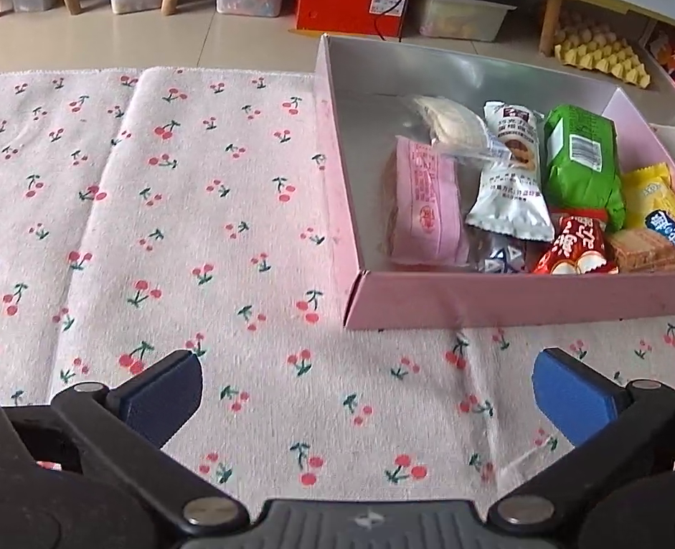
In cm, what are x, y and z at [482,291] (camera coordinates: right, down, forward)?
(6.5, 0.8, 23.5)

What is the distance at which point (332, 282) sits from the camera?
0.266m

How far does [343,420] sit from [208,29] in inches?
38.56

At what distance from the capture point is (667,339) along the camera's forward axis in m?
0.280

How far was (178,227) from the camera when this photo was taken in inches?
10.71

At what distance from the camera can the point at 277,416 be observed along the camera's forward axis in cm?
22.1

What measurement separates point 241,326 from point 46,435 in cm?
15.6

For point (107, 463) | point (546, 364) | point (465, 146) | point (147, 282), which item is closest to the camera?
point (107, 463)

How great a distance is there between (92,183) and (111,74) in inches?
4.36

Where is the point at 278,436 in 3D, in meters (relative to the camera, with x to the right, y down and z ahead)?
(-0.025, 0.068, 0.216)

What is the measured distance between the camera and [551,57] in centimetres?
112.2

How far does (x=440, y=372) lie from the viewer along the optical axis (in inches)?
9.57

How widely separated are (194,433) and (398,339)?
0.104 meters

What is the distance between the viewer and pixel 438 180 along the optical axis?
0.918 feet

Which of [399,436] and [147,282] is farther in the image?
[147,282]

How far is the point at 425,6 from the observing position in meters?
1.023

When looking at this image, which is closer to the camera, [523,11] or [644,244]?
[644,244]

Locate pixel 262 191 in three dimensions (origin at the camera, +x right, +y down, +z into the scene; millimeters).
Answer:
(-42, -46, 296)

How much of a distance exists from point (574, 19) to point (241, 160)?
1.276 meters

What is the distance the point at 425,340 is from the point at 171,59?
864 millimetres

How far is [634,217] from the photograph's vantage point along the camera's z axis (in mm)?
308

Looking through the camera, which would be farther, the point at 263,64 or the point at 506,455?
the point at 263,64

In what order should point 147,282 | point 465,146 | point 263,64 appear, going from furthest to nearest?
point 263,64 → point 465,146 → point 147,282
